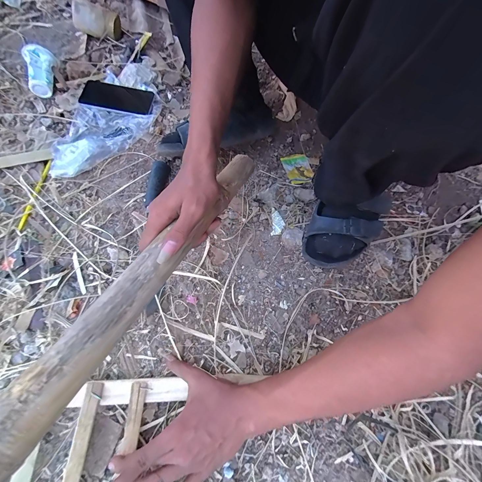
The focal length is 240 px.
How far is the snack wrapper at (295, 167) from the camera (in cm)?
51.9
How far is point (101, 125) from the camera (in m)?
0.543
